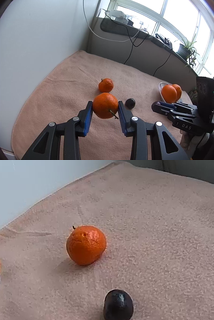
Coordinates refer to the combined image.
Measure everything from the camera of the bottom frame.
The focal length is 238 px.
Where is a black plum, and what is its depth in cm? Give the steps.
Pixel: (118, 307)
Edge pixels: (103, 306), (133, 310)
Apparent span = √((133 - 103)² + (310 - 306)²) = 30 px
Actual span ≈ 2.4 cm
Depth = focal length × actual span / apparent span = 238 × 2.4 / 30 = 19.0 cm
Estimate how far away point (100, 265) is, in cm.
23.9
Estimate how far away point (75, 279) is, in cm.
23.0
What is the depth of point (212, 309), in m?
0.177
